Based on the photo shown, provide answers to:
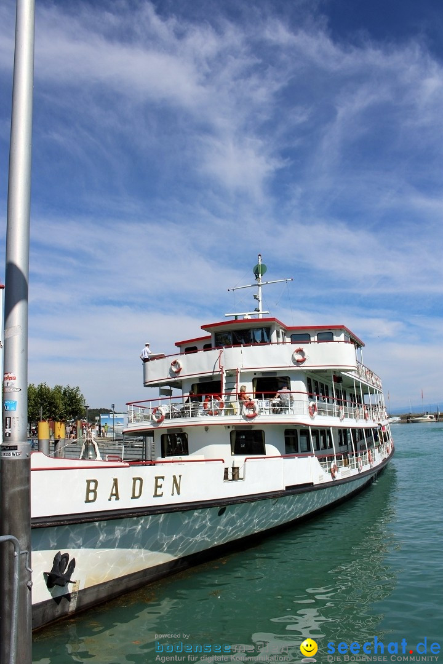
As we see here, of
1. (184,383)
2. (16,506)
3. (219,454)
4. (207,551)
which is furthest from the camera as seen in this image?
(184,383)

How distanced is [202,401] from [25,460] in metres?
11.8

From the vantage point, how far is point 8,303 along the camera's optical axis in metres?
4.52

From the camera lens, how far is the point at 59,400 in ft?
148

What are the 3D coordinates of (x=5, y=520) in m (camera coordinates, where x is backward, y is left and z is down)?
(-4.30, 1.87, 1.63)

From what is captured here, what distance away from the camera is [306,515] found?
14047mm

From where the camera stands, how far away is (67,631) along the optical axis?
748 centimetres

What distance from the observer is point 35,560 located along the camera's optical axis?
7.47 m

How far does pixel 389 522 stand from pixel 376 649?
8.10 metres

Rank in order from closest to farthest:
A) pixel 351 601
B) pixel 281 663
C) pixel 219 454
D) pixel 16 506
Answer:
1. pixel 16 506
2. pixel 281 663
3. pixel 351 601
4. pixel 219 454

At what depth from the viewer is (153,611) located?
8180 mm

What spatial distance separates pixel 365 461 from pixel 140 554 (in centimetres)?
1302

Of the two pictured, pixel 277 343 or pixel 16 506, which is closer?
pixel 16 506

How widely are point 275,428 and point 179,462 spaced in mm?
4763

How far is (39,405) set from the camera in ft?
145

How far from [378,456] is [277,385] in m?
10.1

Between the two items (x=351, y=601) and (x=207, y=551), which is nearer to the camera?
(x=351, y=601)

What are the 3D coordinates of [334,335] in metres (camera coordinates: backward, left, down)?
(-18.53, -4.21, 0.13)

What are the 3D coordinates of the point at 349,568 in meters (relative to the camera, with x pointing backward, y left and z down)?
(-10.36, -2.66, 4.93)

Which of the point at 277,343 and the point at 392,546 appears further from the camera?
the point at 277,343

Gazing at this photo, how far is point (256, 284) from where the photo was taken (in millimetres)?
19156

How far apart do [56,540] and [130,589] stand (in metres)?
1.98

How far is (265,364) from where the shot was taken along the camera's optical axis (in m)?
15.2
